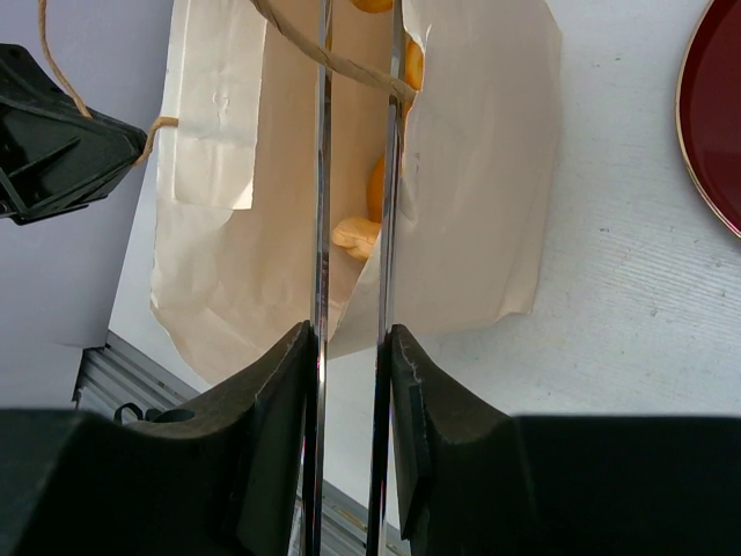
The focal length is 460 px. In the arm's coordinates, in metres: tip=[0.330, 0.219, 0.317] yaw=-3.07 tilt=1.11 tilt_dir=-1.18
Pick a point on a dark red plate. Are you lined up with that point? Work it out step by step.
Dark red plate: at (709, 89)
Spot straight below the gripper: (544, 342)
Gap right in the picture ≈ 0.132 m
Gap up in the picture ≈ 0.192 m
Picture right, in the arm's axes = (cos(yaw), sin(yaw)) = (cos(-3.07), sin(-3.07)) = (-0.997, -0.072)
Picture up, in the arm's axes = (-sin(yaw), cos(yaw)) = (0.072, -0.997)
Move = gap right * picture right + gap up * picture up = 0.132 * (-0.997, -0.072) + 0.192 * (0.072, -0.997) = (-0.118, -0.201) m
Target = tip + move = (0.330, 0.219) + (-0.118, -0.201) = (0.212, 0.018) m
Distance to move = sqrt((-0.118)^2 + (-0.201)^2) = 0.233 m
Lined up (within 0.02 m)? 0.233 >= 0.02, so no
